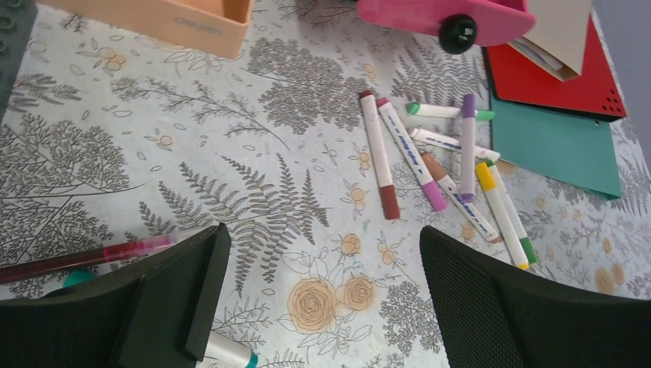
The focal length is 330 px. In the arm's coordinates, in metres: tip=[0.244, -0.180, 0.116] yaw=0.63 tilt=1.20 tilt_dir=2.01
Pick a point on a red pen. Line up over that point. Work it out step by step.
Red pen: pixel (84, 259)
Spot straight below the gripper: (259, 249)
Offset right in the image ≈ -0.104 m
Offset up in the image ≈ -0.012 m
Image right, in the arm's axes = (cos(yaw), sin(yaw)) = (cos(0.63), sin(0.63)) = (0.808, 0.589)
Image up, in the arm's axes = (-sin(yaw), cos(yaw)) = (-0.589, 0.808)
Move = offset right × image right + offset up × image up = -0.104 × (0.808, 0.589) + (-0.012) × (-0.589, 0.808) = (-0.077, -0.071) m
New position = tip + move = (0.244, -0.180) + (-0.077, -0.071) = (0.167, -0.251) m
Length of the move = √((-0.077)² + (-0.071)²) = 0.105 m
Lined up before moving (within 0.02 m)? 0.105 ≥ 0.02, so no
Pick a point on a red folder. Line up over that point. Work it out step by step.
Red folder: pixel (537, 86)
Spot straight below the gripper: (259, 249)
Offset right in the image ≈ 0.349 m
Offset up in the image ≈ 0.224 m
Image right, in the arm's axes = (cos(yaw), sin(yaw)) = (cos(0.63), sin(0.63)) = (0.808, 0.589)
Image up, in the arm's axes = (-sin(yaw), cos(yaw)) = (-0.589, 0.808)
Move = offset right × image right + offset up × image up = 0.349 × (0.808, 0.589) + 0.224 × (-0.589, 0.808) = (0.150, 0.387) m
New position = tip + move = (0.244, -0.180) + (0.150, 0.387) = (0.394, 0.207) m
Length of the move = √(0.150² + 0.387²) = 0.415 m
Lined up before moving (within 0.02 m)? 0.415 ≥ 0.02, so no
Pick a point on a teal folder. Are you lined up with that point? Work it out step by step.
Teal folder: pixel (553, 146)
Spot straight below the gripper: (259, 249)
Offset right in the image ≈ 0.379 m
Offset up in the image ≈ 0.150 m
Image right, in the arm's axes = (cos(yaw), sin(yaw)) = (cos(0.63), sin(0.63)) = (0.808, 0.589)
Image up, in the arm's axes = (-sin(yaw), cos(yaw)) = (-0.589, 0.808)
Move = offset right × image right + offset up × image up = 0.379 × (0.808, 0.589) + 0.150 × (-0.589, 0.808) = (0.218, 0.344) m
New position = tip + move = (0.244, -0.180) + (0.218, 0.344) = (0.462, 0.164) m
Length of the move = √(0.218² + 0.344²) = 0.407 m
Lined up (within 0.02 m)? 0.407 ≥ 0.02, so no
